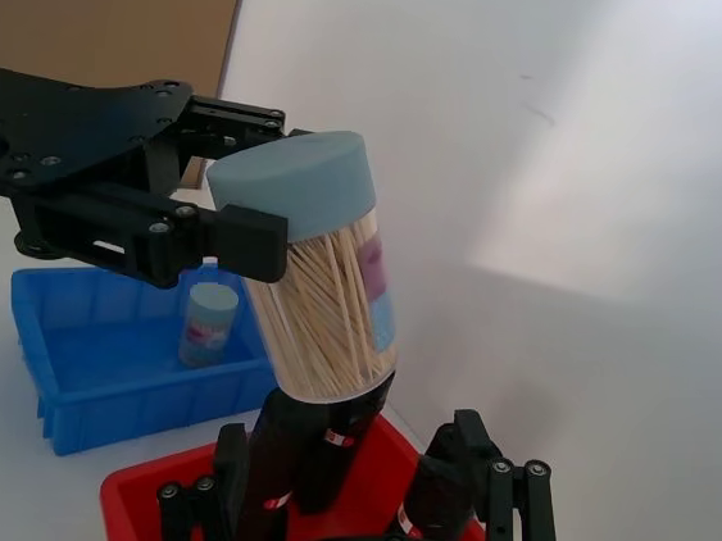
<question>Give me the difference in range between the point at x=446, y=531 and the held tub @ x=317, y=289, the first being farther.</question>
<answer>The range offset of the point at x=446, y=531 beyond the held tub @ x=317, y=289 is 0.178 m.</answer>
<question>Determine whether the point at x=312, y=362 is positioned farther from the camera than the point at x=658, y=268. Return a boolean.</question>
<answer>false</answer>
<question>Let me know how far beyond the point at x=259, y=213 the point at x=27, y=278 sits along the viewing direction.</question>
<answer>The offset in depth of the point at x=27, y=278 relative to the point at x=259, y=213 is 0.314 m.</answer>
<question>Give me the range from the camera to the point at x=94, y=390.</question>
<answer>The camera is separated from the point at x=94, y=390 by 0.368 m.</answer>
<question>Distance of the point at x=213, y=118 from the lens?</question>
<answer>Seen from the camera, the point at x=213, y=118 lies at a depth of 0.188 m.</answer>
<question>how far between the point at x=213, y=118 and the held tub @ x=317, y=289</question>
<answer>The distance of the point at x=213, y=118 from the held tub @ x=317, y=289 is about 0.083 m.</answer>
